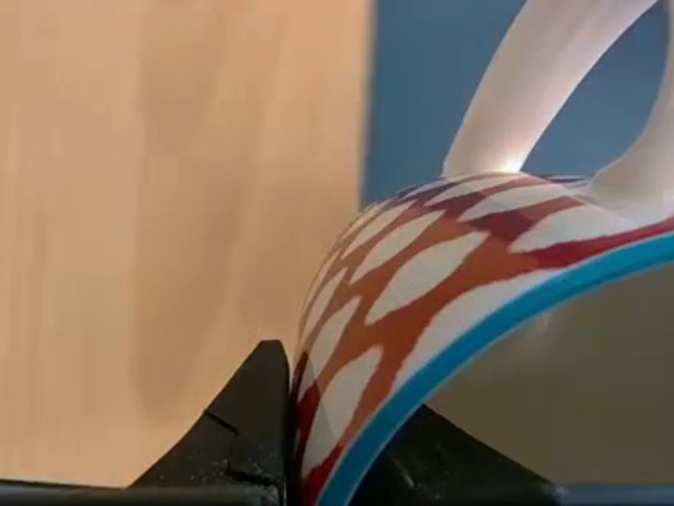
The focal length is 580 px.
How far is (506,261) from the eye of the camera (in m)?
0.071

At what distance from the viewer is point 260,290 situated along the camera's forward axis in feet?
0.619

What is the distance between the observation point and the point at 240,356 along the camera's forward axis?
0.614 ft

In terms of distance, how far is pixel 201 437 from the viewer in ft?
0.219

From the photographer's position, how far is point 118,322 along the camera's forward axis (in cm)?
18.2

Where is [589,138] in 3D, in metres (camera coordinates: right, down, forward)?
(0.098, -0.045, 0.246)

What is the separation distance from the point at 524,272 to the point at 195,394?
0.144 meters

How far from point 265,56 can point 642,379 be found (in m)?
0.138

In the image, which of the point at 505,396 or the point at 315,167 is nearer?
the point at 505,396

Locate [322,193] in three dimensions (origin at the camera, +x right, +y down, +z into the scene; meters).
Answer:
(-0.005, -0.019, 0.190)

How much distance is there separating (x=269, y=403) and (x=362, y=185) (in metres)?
0.123

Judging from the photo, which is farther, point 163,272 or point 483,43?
point 483,43

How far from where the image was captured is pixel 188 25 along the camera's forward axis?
7.22 inches

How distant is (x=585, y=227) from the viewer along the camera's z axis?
0.233 ft

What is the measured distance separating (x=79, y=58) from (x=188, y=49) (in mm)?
35

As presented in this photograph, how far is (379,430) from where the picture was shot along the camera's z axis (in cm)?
6.4

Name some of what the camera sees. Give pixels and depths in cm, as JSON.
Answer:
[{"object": "red-and-white patterned mug", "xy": [531, 260], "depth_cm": 6.8}]
